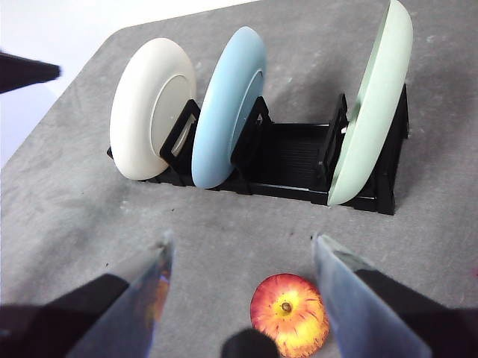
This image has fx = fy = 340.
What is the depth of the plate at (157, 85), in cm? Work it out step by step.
Actual span ≈ 18.7 cm
Opposite edges: (122, 175), (175, 43)
Apparent span = sqrt((175 - 122)^2 + (175 - 43)^2) = 142 px
Distance from the camera = focal length * actual span / apparent span = 340 * 18.7 / 142 = 44.8 cm
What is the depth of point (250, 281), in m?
0.387
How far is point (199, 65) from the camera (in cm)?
69.4
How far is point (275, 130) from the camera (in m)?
0.486
